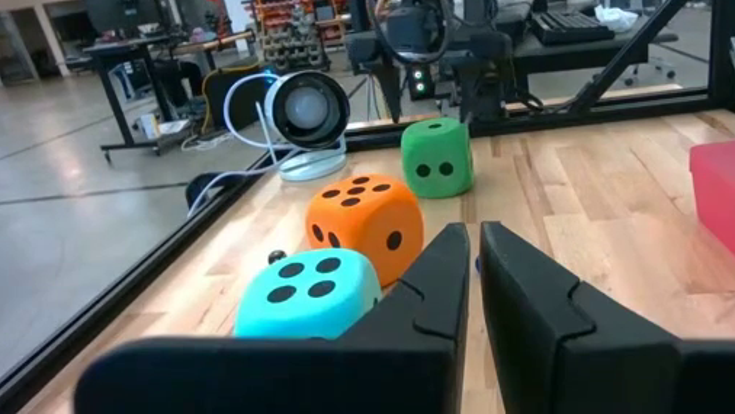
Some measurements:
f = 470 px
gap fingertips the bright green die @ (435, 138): 43.0 cm
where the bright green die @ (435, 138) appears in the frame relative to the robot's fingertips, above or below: above
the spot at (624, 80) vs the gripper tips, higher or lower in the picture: higher
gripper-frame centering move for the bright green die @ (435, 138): 0.7 cm left / 10.8 cm down
